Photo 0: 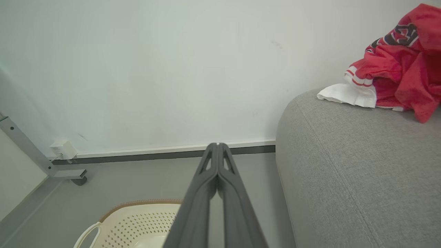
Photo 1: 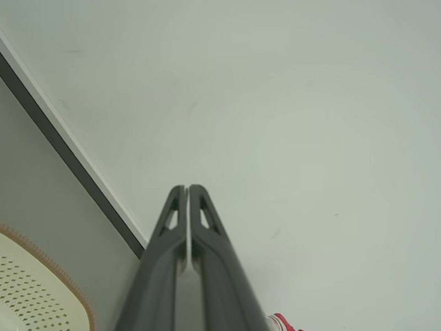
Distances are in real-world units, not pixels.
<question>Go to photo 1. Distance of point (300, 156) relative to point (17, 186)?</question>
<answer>62.7 cm</answer>
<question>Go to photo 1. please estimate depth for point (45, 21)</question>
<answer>49.4 cm</answer>
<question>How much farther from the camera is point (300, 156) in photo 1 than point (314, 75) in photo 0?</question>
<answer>12.2 cm</answer>
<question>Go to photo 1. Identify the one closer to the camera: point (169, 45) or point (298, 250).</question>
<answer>Point (169, 45)</answer>
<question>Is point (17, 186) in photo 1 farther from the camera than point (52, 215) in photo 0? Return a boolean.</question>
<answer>False</answer>
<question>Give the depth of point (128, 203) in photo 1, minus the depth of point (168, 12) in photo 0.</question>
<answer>27.0 cm</answer>
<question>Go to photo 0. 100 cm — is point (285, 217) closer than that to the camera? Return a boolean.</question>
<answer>True</answer>
